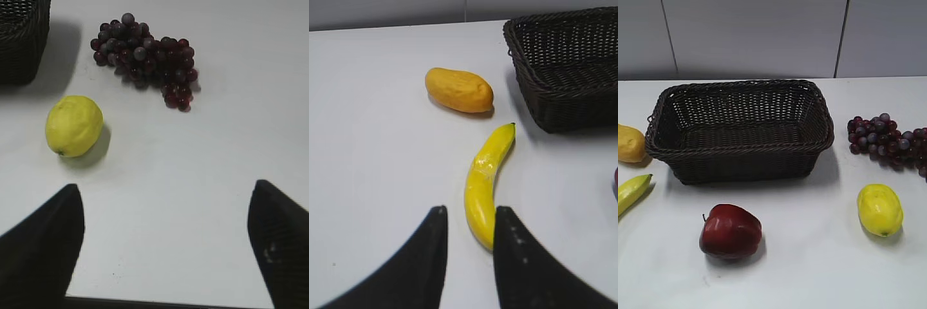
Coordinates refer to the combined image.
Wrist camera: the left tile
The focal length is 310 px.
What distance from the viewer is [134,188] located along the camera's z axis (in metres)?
0.39

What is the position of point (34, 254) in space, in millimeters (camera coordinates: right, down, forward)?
(-30, 25, 83)

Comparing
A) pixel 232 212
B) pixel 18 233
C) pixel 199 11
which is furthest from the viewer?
pixel 199 11

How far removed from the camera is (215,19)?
58.0 centimetres

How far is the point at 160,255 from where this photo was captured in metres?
0.34

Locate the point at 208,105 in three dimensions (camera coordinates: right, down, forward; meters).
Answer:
(0.079, -0.073, 0.459)

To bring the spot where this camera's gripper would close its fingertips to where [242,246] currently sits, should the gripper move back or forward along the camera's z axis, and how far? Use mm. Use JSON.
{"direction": "forward", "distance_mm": 219}

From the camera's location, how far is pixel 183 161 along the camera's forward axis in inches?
16.01

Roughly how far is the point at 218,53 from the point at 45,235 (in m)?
0.49

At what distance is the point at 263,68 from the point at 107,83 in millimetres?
250

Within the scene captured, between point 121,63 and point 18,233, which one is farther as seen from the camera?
point 121,63

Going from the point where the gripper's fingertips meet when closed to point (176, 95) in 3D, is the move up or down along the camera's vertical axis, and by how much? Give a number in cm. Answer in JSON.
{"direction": "up", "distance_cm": 10.6}

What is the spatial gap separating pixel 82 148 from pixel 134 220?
0.350 feet

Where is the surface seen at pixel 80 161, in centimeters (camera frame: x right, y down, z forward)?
(-9.7, 0.9, 41.9)

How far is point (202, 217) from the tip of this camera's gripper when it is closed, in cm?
25.1

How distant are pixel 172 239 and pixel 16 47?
32.1 centimetres

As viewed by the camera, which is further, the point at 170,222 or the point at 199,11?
the point at 199,11

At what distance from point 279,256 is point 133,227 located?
280 mm

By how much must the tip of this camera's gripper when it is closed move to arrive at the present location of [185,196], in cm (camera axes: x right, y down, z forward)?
(3.1, 3.0, 25.7)

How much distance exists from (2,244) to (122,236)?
0.28m

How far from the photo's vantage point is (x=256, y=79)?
48.3 centimetres

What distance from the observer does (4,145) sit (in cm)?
44.0

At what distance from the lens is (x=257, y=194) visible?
109mm

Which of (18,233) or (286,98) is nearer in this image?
(18,233)

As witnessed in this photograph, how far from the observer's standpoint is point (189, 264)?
1.104 feet

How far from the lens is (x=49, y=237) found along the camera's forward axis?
0.09m

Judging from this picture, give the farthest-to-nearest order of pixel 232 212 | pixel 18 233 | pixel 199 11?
1. pixel 199 11
2. pixel 232 212
3. pixel 18 233
